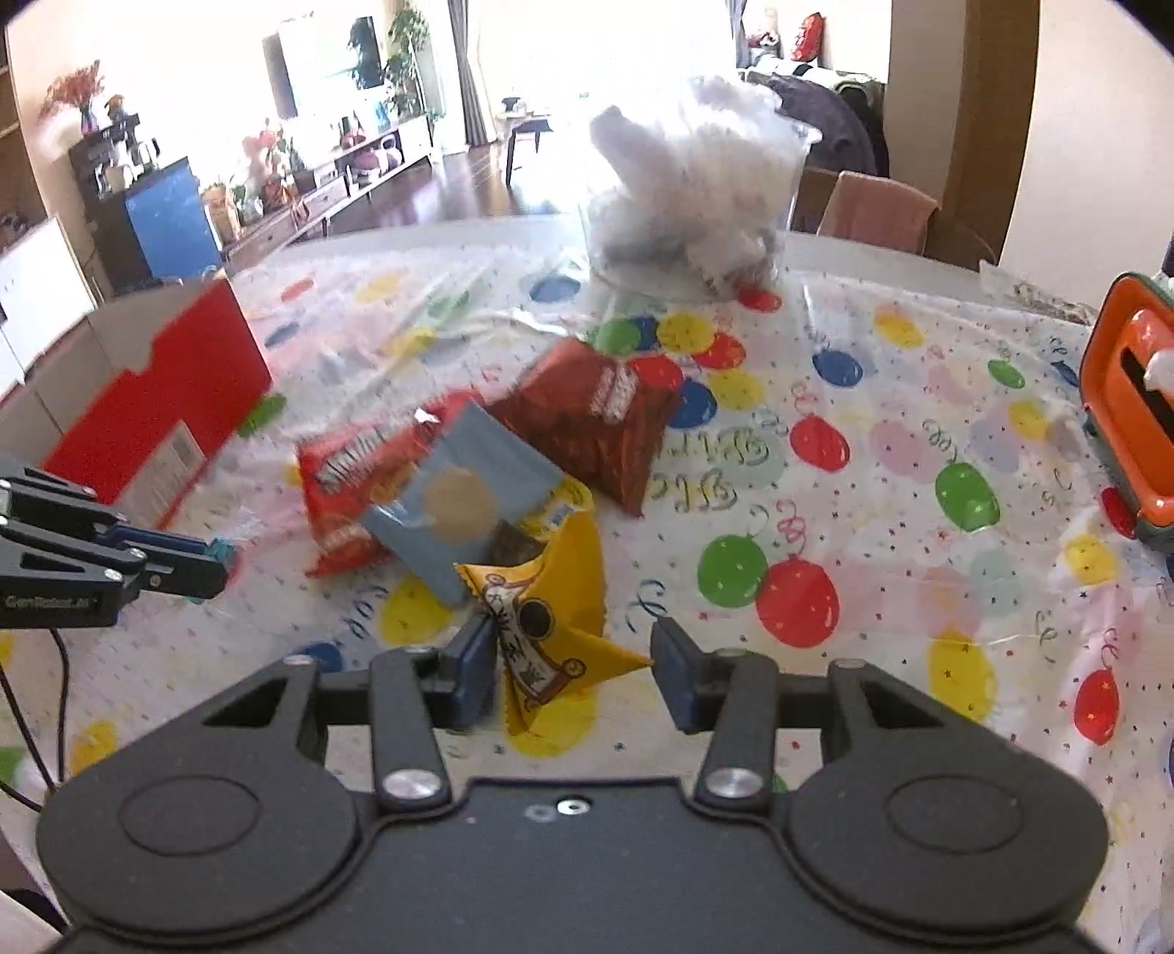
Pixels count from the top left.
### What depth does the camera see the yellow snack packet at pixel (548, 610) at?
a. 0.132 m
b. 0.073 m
a

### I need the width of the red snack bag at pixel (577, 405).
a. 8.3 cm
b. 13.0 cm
a

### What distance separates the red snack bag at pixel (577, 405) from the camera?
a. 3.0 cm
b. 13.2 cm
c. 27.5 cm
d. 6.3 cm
c

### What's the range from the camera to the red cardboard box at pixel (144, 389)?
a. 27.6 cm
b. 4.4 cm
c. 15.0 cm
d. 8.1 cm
a

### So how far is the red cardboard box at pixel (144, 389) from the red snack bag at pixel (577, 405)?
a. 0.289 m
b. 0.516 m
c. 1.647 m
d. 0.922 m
a

